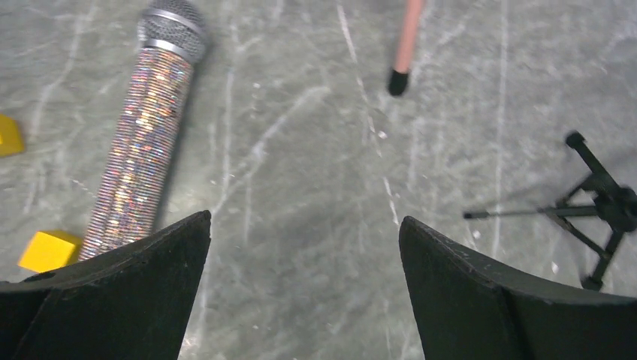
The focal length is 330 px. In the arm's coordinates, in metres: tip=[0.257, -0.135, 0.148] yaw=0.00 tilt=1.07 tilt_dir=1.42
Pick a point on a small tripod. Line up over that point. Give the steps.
Small tripod: pixel (614, 208)
Where the gripper would land: (268, 226)
Error right in the picture ≈ 0.291 m
Error up in the picture ≈ 0.020 m
Picture right, in the arm's axes = (cos(yaw), sin(yaw)) = (cos(0.00), sin(0.00)) = (1.000, 0.000)
Picture up, in the arm's axes = (-sin(yaw), cos(yaw)) = (0.000, 1.000)
Move = error right × picture right + error up × picture up = 0.291 × (1.000, 0.000) + 0.020 × (0.000, 1.000) = (0.291, 0.020) m
New position = tip + move = (0.257, -0.135) + (0.291, 0.020) = (0.548, -0.115) m
Distance to move = √(0.291² + 0.020²) = 0.292 m
Lined up before moving (within 0.02 m)? 0.292 ≥ 0.02, so no
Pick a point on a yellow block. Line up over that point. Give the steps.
Yellow block: pixel (52, 253)
Where the gripper would land: (268, 226)
Error right in the picture ≈ -0.148 m
Error up in the picture ≈ -0.021 m
Picture right, in the arm's axes = (cos(yaw), sin(yaw)) = (cos(0.00), sin(0.00)) = (1.000, 0.000)
Picture up, in the arm's axes = (-sin(yaw), cos(yaw)) = (0.000, 1.000)
Move = error right × picture right + error up × picture up = -0.148 × (1.000, 0.000) + (-0.021) × (0.000, 1.000) = (-0.148, -0.021) m
New position = tip + move = (0.257, -0.135) + (-0.148, -0.021) = (0.109, -0.156) m
Distance to move = √((-0.148)² + (-0.021)²) = 0.149 m
Lined up before moving (within 0.02 m)? 0.149 ≥ 0.02, so no
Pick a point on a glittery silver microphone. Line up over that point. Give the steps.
Glittery silver microphone: pixel (171, 29)
Where the gripper would land: (268, 226)
Error right in the picture ≈ -0.081 m
Error up in the picture ≈ 0.139 m
Picture right, in the arm's axes = (cos(yaw), sin(yaw)) = (cos(0.00), sin(0.00)) = (1.000, 0.000)
Picture up, in the arm's axes = (-sin(yaw), cos(yaw)) = (0.000, 1.000)
Move = error right × picture right + error up × picture up = -0.081 × (1.000, 0.000) + 0.139 × (0.000, 1.000) = (-0.081, 0.139) m
New position = tip + move = (0.257, -0.135) + (-0.081, 0.139) = (0.176, 0.004) m
Distance to move = √((-0.081)² + 0.139²) = 0.161 m
Lined up before moving (within 0.02 m)? 0.161 ≥ 0.02, so no
